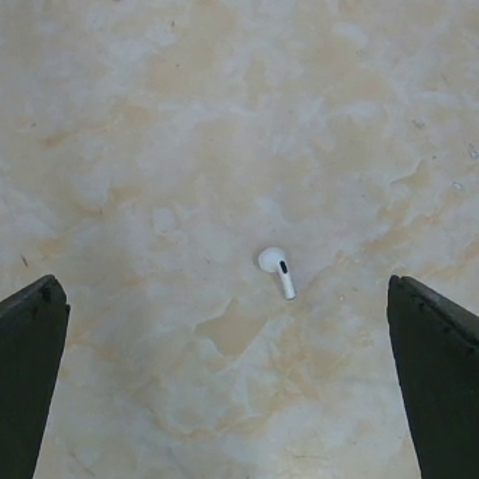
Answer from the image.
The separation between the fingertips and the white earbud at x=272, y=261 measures 0.194 m.
